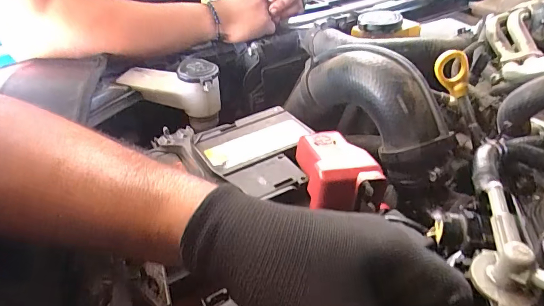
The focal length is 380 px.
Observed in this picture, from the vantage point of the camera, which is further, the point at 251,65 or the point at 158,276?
the point at 251,65

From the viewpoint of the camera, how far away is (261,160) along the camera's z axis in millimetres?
381

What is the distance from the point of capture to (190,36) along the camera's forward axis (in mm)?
586

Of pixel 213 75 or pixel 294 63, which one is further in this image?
pixel 294 63

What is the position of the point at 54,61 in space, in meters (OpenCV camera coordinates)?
(-0.292, -0.123, 0.504)

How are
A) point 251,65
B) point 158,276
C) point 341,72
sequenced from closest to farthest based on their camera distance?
point 158,276
point 341,72
point 251,65

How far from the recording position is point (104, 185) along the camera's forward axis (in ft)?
0.702

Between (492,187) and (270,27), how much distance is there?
465 mm

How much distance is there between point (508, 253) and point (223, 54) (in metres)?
0.539

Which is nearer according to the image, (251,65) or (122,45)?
(122,45)

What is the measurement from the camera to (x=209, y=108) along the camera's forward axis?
496 mm

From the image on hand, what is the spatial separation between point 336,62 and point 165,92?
223mm

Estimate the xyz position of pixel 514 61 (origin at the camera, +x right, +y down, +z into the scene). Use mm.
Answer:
(271, -102, 420)

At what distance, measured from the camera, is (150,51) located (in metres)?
0.560

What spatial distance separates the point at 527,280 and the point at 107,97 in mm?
459

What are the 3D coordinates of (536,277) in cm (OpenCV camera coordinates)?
(12.7, 6.0, 18.1)

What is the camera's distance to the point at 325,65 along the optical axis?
19.48 inches

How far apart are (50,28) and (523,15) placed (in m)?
0.634

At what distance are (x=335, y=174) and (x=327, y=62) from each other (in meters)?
0.221

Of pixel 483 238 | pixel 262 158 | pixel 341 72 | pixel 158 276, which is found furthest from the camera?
pixel 341 72

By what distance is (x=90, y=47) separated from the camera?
51.5 cm

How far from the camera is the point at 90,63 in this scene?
49.8 centimetres

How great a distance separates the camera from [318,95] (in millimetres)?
496
